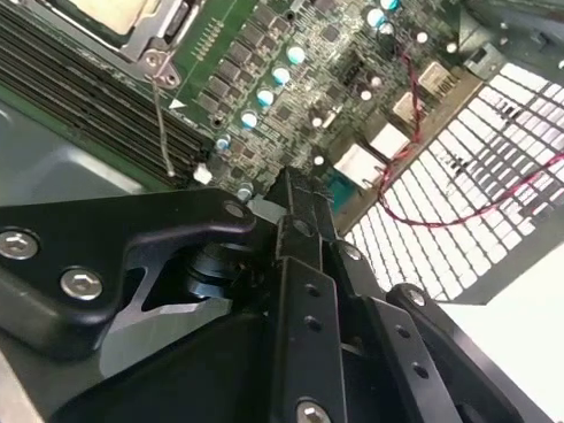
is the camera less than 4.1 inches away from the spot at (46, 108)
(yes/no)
no

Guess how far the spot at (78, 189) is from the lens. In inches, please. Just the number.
9.6

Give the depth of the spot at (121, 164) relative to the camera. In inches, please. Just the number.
10.2

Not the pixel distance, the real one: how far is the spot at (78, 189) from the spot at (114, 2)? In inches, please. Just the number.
3.8

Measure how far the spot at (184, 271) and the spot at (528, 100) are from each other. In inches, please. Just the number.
5.7

